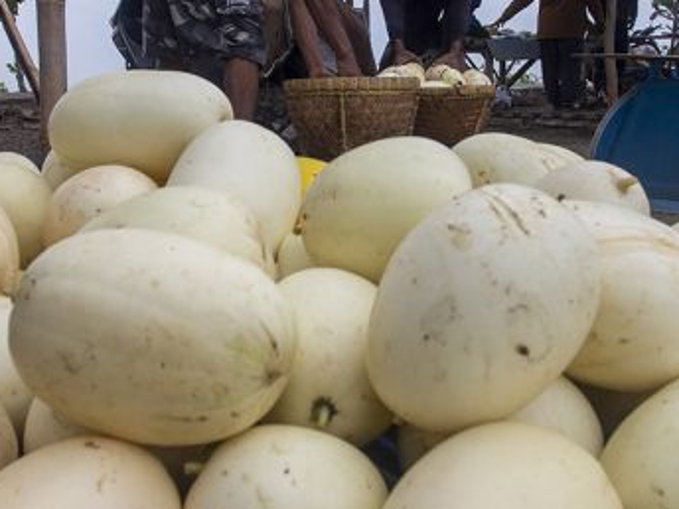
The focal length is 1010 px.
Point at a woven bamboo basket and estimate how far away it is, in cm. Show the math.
Position in the image: (348, 111)
Opposite edges: (291, 119), (417, 103)
Span in pixels = sqrt((417 - 291)**2 + (119 - 103)**2) = 127 px
Physical span ~ 40.1 cm
Depth = focal length * physical span / span in pixels = 1010 * 40.1 / 127 = 318.9 cm
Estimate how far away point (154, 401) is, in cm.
140.3
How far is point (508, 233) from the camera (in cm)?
143.2
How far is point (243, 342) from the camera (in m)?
1.42
